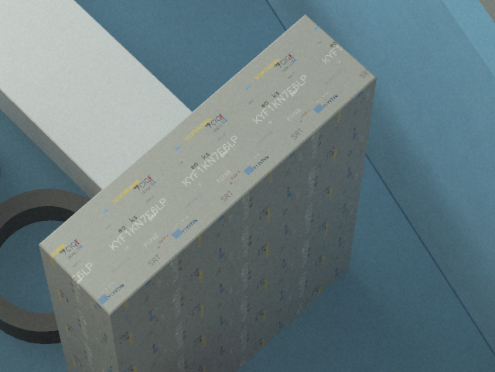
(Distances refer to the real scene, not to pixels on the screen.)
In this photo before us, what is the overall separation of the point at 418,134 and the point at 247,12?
149 millimetres

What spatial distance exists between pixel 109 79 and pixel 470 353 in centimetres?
30.4

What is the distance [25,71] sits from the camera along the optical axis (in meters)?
1.32

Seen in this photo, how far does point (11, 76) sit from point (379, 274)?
282mm

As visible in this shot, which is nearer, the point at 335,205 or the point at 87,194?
the point at 335,205

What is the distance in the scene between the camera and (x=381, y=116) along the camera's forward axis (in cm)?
143.6

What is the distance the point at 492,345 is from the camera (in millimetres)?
1446

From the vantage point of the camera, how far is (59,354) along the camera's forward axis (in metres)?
1.28

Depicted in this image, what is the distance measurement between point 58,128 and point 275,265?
21.6cm

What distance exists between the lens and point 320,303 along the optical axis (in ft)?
4.25

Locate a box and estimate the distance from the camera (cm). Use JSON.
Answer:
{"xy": [220, 219], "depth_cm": 102.6}

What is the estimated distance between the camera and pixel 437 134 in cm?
133.7

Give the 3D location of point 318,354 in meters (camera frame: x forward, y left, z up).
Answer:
(1.280, -0.046, -0.110)

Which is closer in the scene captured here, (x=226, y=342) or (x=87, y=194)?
(x=226, y=342)

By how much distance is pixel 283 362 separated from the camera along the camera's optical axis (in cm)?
127.8

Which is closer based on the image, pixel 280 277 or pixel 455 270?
pixel 280 277

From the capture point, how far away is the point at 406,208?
1485 mm

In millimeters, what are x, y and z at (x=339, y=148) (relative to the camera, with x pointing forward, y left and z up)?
(1096, -52, 21)
